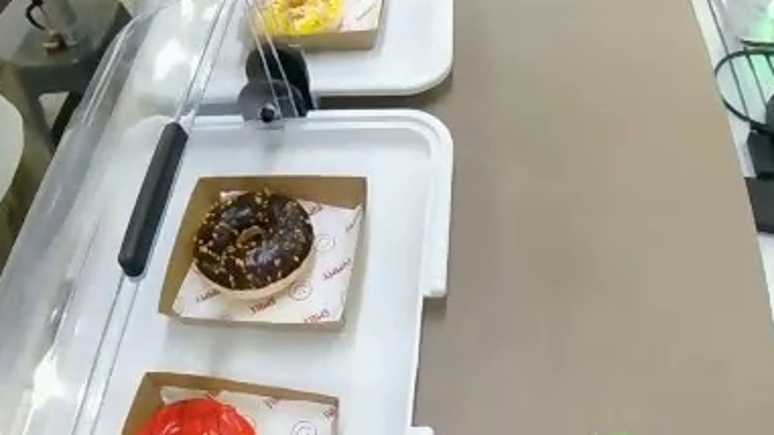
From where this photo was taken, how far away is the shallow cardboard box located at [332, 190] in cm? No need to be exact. 57
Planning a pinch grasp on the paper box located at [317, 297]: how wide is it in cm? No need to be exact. 14
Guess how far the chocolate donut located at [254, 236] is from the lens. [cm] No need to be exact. 55
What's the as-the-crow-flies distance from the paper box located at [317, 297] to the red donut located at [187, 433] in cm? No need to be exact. 14
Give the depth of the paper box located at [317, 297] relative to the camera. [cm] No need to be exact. 54
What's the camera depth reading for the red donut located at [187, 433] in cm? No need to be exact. 46
